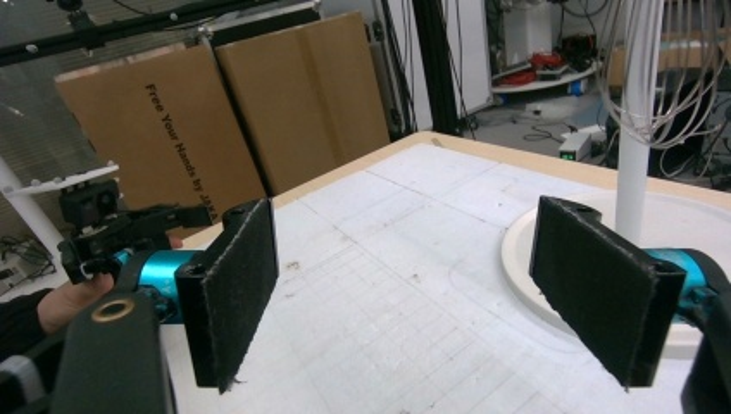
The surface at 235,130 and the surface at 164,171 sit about 40 cm from each other.
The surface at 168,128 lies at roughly 177 cm from the camera.
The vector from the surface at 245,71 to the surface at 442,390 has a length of 181 cm.
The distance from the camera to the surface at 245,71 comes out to 178 cm.
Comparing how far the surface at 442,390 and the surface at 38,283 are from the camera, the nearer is the surface at 442,390.
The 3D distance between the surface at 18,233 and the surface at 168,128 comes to 127 cm.
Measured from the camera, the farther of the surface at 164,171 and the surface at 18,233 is the surface at 18,233.
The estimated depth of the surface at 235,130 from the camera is 191 cm.
